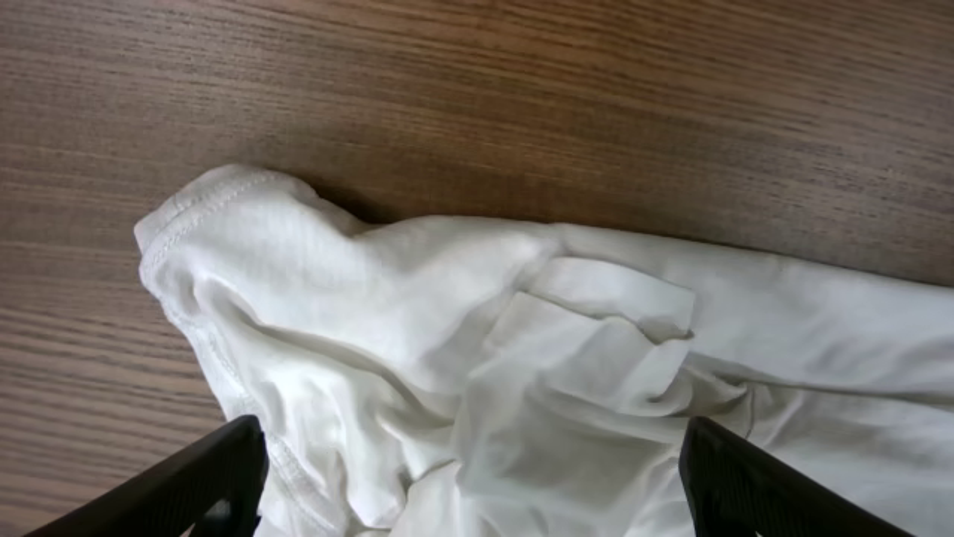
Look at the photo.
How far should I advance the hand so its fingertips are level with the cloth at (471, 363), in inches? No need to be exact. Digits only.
3
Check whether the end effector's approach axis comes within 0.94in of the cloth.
no
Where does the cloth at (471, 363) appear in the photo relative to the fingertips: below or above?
above
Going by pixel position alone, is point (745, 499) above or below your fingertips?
below
